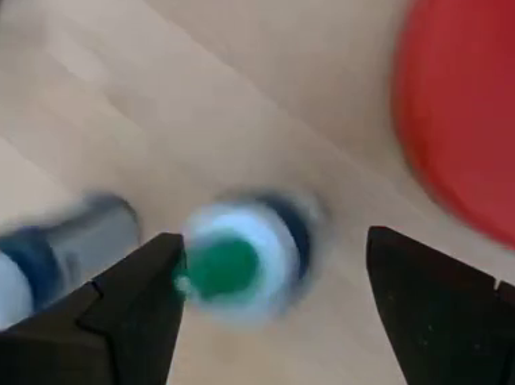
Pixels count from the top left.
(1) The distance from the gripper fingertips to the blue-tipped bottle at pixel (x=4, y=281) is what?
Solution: 7.5 cm
